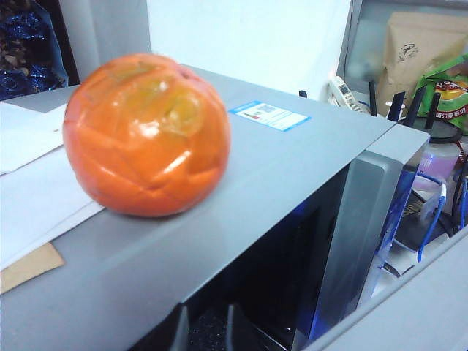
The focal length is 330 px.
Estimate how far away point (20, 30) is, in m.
0.43
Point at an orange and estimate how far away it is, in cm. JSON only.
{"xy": [147, 133], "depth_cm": 13.3}
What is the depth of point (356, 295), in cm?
31.4
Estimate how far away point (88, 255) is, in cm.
14.5
